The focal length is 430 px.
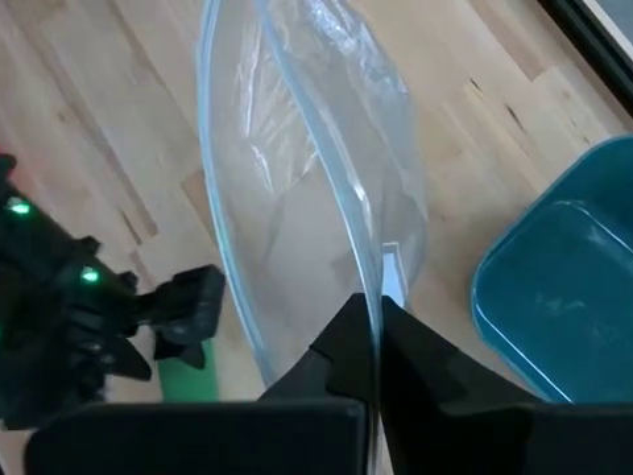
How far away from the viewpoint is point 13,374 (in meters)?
0.223

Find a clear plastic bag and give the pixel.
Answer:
(297, 157)

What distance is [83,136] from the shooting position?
1.568ft

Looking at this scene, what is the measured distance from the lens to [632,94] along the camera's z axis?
37.8 centimetres

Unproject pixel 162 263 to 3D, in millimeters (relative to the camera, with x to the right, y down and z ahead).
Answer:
(-159, 27, 449)

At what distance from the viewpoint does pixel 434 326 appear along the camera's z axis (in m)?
0.398

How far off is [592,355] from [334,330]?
0.390 metres

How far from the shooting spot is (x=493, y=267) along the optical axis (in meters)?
0.395

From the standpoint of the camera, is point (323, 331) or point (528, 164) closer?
point (323, 331)

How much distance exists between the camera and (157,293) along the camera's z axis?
298 millimetres

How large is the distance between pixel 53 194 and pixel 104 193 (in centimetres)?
6.2

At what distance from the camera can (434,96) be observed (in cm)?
42.1

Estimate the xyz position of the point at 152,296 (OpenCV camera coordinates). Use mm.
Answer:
(-114, 41, 301)

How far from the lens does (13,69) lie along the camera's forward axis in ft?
1.642

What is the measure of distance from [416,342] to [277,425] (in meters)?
0.046

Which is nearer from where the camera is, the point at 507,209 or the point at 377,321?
the point at 377,321

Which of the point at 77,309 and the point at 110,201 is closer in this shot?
the point at 77,309

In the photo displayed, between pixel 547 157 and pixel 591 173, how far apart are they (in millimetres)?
80

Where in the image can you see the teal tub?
(588,290)
